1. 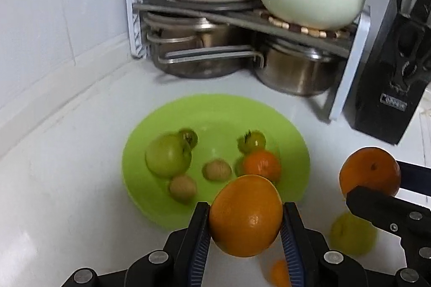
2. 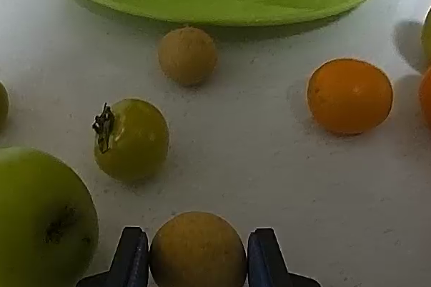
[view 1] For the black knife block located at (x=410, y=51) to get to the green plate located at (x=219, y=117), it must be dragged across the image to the left.
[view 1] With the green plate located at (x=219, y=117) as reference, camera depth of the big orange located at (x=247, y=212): closer.
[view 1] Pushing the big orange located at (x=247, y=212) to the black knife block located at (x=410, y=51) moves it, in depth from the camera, farther
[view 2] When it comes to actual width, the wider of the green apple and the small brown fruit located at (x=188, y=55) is the green apple.
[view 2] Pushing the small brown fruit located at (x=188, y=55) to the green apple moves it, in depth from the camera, closer
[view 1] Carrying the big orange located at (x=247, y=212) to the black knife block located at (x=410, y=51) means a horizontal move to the right in the frame.
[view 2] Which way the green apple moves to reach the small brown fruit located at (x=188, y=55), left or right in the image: right.
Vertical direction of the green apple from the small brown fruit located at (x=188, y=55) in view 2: down
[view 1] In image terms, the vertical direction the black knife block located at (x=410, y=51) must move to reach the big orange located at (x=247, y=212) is down.
